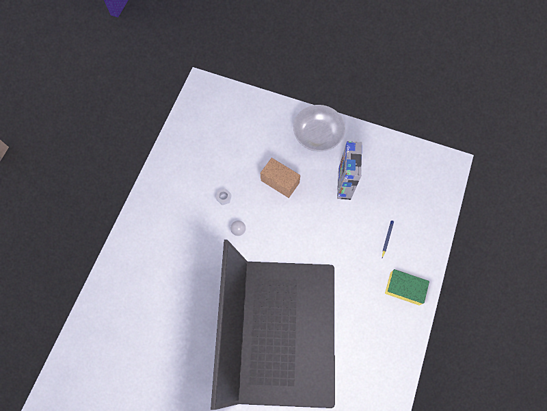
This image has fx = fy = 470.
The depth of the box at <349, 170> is 118cm.
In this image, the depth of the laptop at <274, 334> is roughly 120cm.
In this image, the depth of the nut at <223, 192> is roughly 133cm.
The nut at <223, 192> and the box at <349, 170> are 37cm apart.
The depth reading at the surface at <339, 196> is 131cm.
